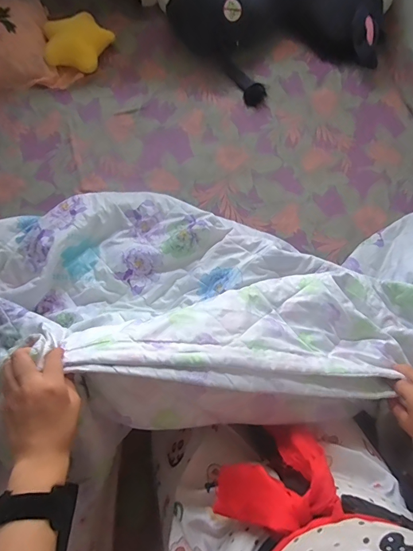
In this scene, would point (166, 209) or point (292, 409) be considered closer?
point (292, 409)

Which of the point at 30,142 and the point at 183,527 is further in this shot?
the point at 30,142

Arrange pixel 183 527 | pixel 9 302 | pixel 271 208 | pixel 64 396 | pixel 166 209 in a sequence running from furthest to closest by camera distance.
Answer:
pixel 271 208
pixel 166 209
pixel 9 302
pixel 183 527
pixel 64 396

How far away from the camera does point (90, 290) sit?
776 millimetres

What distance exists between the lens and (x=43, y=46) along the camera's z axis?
1078mm

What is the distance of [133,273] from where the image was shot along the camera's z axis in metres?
0.778

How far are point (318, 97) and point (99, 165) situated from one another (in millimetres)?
658

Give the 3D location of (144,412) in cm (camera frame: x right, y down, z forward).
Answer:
(-8.2, 18.0, 48.4)

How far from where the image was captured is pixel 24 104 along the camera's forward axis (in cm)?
106.3

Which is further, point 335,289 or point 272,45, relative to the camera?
point 272,45

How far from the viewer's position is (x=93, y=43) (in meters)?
1.090

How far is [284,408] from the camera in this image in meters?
0.525

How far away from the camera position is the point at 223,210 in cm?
92.8

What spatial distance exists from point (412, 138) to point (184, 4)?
2.505 feet

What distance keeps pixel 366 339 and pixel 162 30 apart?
1.123m

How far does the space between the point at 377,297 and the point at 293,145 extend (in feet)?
1.796

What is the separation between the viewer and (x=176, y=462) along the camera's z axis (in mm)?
550

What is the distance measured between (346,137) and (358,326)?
2.081 ft

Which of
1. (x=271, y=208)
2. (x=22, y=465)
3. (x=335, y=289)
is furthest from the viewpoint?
(x=271, y=208)

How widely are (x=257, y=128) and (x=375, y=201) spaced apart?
1.250 ft

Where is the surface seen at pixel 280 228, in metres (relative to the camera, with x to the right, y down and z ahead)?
(0.180, -0.114, 0.903)

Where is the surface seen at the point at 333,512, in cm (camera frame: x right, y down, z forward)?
(12.2, 22.7, 35.4)

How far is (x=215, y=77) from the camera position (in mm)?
1114
